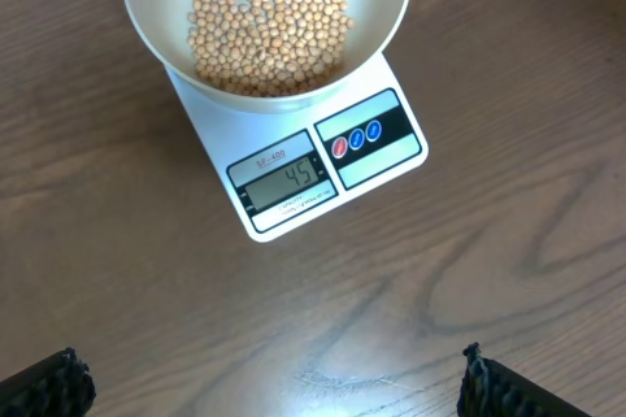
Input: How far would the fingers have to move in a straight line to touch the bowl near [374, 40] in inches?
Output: 8.8
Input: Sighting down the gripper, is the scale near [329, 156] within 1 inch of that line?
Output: Nope.
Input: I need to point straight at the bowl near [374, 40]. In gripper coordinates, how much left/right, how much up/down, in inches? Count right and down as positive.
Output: 2.2, -2.6
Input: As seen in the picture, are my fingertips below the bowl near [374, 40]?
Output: Yep.
